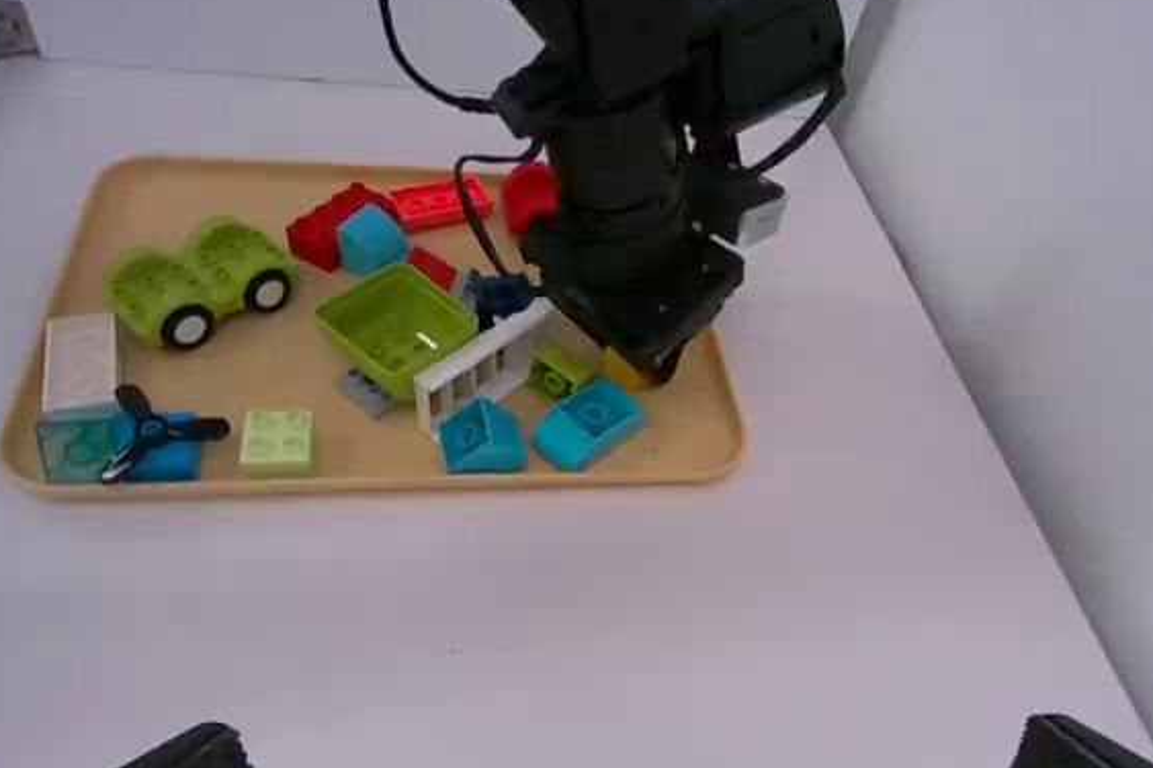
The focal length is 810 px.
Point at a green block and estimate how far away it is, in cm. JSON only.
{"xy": [279, 435], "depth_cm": 39.7}
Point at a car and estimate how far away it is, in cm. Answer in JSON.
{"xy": [173, 302], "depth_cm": 42.6}
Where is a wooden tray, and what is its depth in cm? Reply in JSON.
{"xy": [265, 363], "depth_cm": 44.6}
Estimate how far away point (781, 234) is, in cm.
61.2
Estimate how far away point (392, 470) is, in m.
0.42
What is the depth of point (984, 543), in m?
0.47
